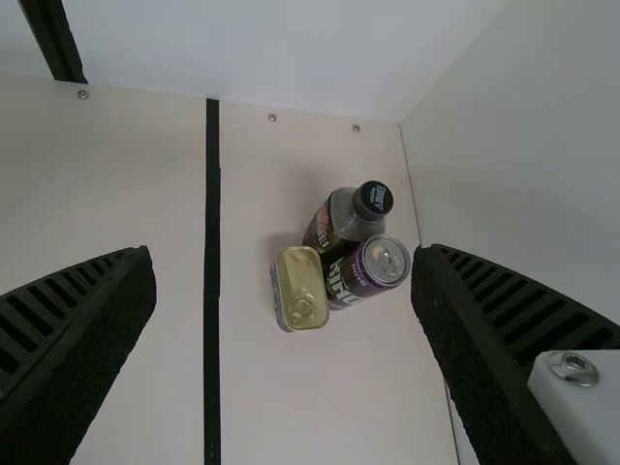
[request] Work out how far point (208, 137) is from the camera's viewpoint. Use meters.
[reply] It's about 0.535 meters away.
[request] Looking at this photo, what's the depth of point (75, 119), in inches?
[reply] Point (75, 119) sits about 19.2 inches away.
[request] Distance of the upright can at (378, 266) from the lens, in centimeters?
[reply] The depth is 37.8 centimeters.
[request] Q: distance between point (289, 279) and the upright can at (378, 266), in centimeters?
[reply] The distance is about 12.0 centimeters.
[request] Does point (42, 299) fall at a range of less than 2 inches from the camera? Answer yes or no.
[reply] no
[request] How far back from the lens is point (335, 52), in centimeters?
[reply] Maybe 49.6 centimeters.
